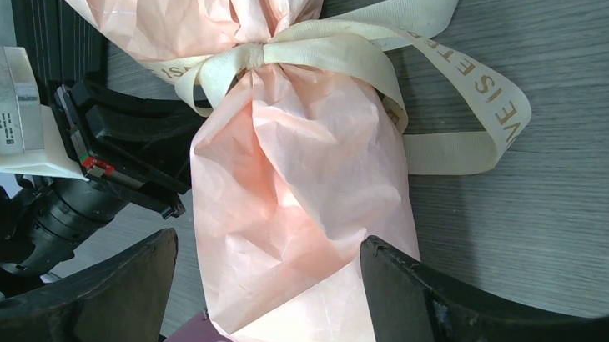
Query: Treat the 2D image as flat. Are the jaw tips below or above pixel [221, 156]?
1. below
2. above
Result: 1
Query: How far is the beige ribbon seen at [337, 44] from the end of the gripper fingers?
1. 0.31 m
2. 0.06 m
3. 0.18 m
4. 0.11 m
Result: 4
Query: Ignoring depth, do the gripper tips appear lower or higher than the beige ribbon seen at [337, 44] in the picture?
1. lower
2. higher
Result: 1
